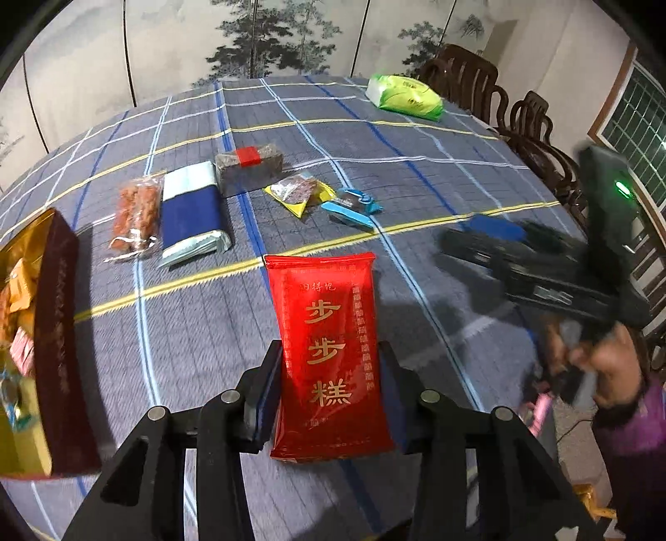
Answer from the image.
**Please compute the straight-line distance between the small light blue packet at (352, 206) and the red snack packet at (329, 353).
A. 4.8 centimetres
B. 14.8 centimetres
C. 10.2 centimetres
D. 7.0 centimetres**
B.

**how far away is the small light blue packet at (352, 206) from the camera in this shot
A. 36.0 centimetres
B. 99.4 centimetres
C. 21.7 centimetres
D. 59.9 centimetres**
C.

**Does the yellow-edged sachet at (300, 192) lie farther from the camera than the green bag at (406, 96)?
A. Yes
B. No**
B.

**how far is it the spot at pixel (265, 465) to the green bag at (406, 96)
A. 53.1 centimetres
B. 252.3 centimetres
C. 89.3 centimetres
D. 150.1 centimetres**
A.

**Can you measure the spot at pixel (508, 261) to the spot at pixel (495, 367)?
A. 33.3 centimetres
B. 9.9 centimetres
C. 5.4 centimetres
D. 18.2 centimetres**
B.

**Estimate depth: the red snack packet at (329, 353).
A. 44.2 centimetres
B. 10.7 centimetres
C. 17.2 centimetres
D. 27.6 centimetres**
B.

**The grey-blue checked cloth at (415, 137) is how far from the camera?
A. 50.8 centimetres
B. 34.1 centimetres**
B.

